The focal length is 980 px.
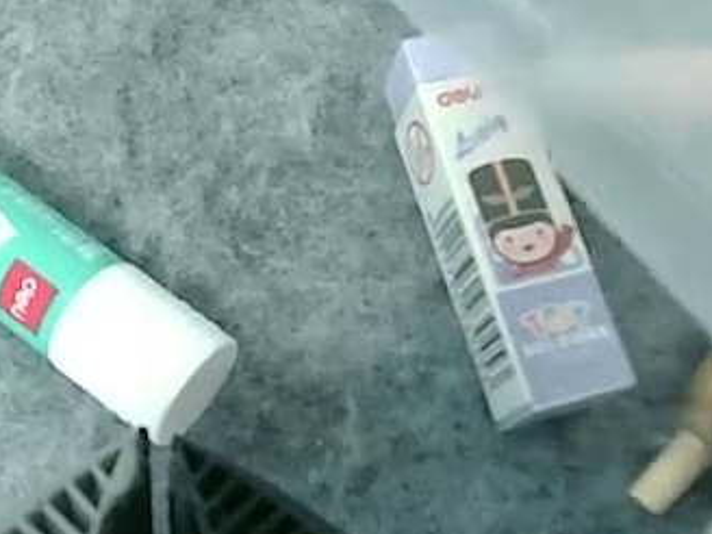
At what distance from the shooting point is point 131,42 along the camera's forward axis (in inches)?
7.39

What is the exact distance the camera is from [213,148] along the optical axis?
0.600 feet

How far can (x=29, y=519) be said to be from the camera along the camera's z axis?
108 mm

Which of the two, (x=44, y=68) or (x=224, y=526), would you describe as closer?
(x=224, y=526)

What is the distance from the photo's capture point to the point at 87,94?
18.4cm

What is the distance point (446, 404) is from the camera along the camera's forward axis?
173 millimetres

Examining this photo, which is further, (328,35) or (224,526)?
(328,35)

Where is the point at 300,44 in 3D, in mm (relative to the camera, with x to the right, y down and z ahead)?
(-11, -42, 190)

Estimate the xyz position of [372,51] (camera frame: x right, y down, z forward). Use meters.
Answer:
(0.003, -0.041, 0.190)

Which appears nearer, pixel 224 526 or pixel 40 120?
pixel 224 526

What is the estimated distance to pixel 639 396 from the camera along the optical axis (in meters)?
0.176

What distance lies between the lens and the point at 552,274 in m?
0.162

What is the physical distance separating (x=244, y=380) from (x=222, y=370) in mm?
10

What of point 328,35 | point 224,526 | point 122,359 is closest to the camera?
point 224,526

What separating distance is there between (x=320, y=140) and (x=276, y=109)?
0.010m

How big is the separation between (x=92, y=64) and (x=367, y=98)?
5.3 centimetres

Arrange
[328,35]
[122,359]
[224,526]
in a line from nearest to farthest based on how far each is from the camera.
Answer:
1. [224,526]
2. [122,359]
3. [328,35]

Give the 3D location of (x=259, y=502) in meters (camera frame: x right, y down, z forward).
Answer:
(-0.011, 0.028, 0.114)

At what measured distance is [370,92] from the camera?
0.618 ft

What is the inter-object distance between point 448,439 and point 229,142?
0.221 feet

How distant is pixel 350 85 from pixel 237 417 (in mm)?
66

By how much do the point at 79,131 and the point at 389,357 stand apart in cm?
7.2

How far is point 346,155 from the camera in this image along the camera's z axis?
0.605 feet
